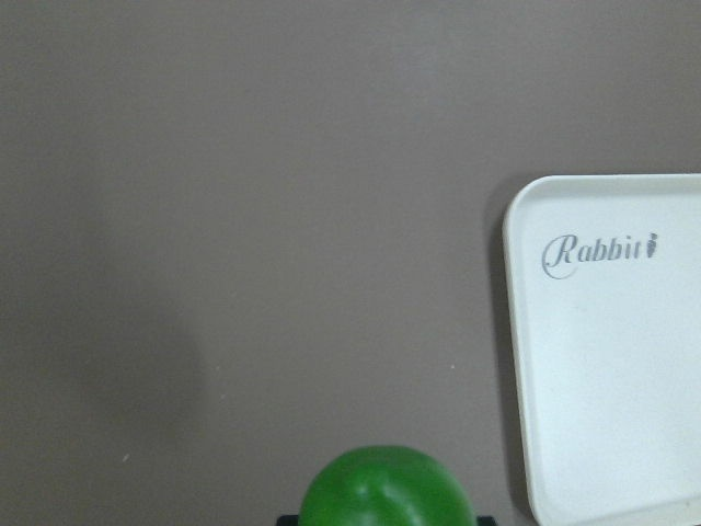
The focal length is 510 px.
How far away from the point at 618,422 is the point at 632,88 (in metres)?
0.223

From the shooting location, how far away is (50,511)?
0.247 meters

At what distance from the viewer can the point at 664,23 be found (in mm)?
360

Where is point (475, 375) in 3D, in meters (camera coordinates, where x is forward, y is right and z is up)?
(0.302, 0.074, -0.065)

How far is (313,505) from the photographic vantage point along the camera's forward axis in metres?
0.146

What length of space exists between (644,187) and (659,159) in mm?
29

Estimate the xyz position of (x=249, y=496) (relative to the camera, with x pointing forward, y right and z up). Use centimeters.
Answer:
(26.8, -5.4, -12.1)

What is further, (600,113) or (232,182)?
(600,113)

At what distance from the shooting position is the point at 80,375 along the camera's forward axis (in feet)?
0.840

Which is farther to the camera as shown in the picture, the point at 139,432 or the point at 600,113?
the point at 600,113

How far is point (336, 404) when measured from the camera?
28.3cm

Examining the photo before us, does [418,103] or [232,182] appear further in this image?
[418,103]

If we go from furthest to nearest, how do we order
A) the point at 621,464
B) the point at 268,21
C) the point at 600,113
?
the point at 600,113
the point at 621,464
the point at 268,21

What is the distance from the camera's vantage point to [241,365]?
27.4 cm

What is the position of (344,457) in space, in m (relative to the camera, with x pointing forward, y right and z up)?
(0.156, -0.002, -0.059)

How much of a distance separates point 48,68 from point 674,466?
437 millimetres

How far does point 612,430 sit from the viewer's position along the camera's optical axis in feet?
1.042

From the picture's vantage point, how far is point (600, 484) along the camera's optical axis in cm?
31.2

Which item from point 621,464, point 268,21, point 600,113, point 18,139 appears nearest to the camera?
point 18,139

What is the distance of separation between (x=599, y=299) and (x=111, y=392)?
0.291 metres

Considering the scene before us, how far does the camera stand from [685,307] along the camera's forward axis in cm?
33.9

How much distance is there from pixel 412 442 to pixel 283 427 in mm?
74

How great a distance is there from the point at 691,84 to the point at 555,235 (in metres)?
0.162
